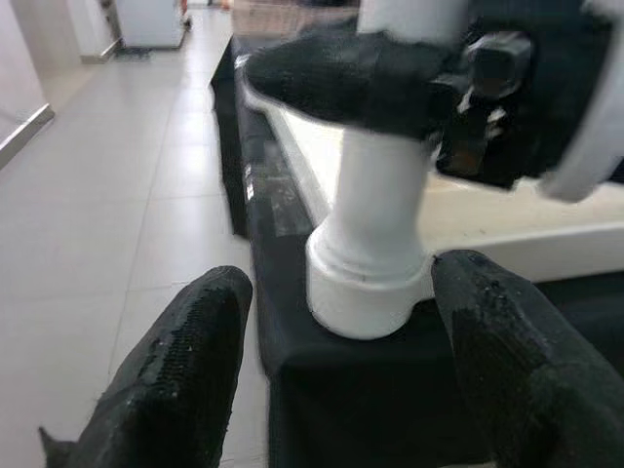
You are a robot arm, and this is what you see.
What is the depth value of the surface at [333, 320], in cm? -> 19.6 cm
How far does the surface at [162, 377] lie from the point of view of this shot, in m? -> 0.061 m
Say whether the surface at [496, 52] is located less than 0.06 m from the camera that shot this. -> No
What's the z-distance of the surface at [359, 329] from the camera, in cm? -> 19.4 cm
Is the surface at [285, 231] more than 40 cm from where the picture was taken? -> No
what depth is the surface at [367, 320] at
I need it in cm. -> 19.1 cm
